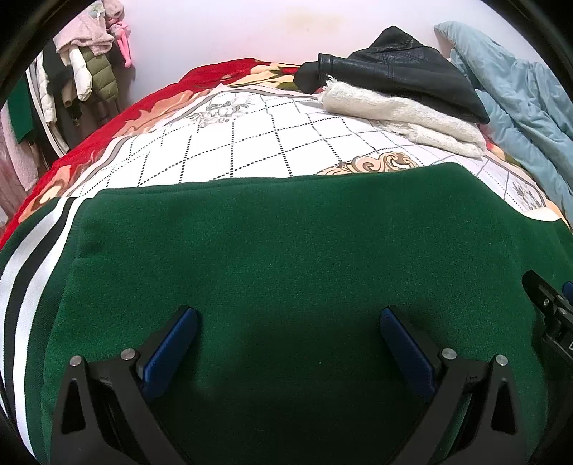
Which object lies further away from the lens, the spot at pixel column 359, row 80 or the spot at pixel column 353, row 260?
The spot at pixel column 359, row 80 is farther.
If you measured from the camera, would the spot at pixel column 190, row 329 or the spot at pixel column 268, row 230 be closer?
The spot at pixel column 190, row 329 is the nearer one.
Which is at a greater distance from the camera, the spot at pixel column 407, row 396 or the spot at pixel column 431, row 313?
The spot at pixel column 431, row 313 is more distant.
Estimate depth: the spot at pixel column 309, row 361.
The depth is 0.085 m.
